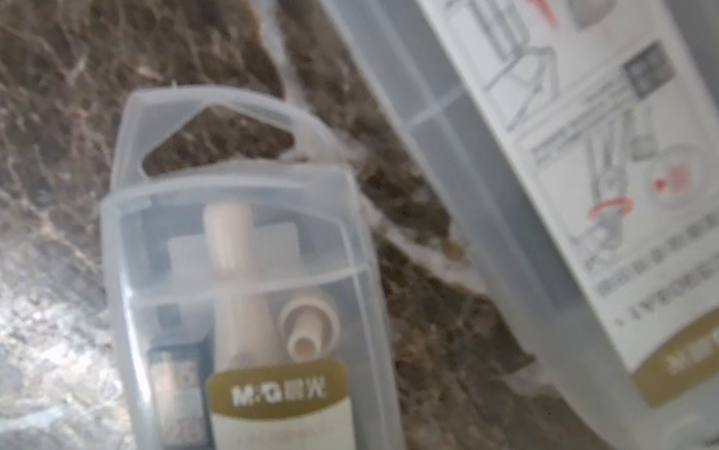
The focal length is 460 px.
- I'd like to know the distance between the spot at pixel [21, 281] and the spot at pixel [471, 110]. Measure in cm. Round it. Write numbers in words.
- eight centimetres
- Tell me if the spot at pixel [141, 173] is nearer to the camera than 20 centimetres. True or false?
- true
- Need depth of the spot at pixel [552, 230] from the camera. Measure in cm. Round it. Write numbers in words.
- seven centimetres
